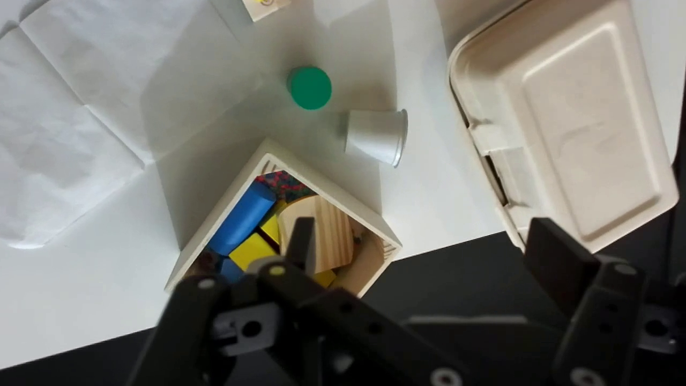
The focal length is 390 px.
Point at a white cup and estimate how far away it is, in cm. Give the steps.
Position in the image: (378, 134)
Edges: (344, 138), (405, 138)
Size in pixels = 405 - 344 = 61 px
Real size: about 4.7 cm
Depth = focal length * real size / size in pixels = 390 * 4.7 / 61 = 30.0 cm
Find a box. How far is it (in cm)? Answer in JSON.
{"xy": [326, 193], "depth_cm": 29.0}
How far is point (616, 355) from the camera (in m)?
0.075
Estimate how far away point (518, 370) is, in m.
0.081
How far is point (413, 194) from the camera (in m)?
0.376
